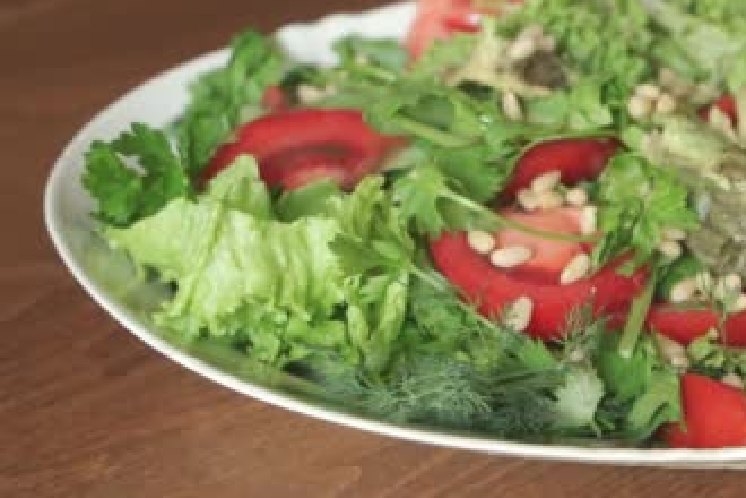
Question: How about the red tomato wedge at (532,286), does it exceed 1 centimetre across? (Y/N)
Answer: Y

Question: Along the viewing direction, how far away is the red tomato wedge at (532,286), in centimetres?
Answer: 76 centimetres

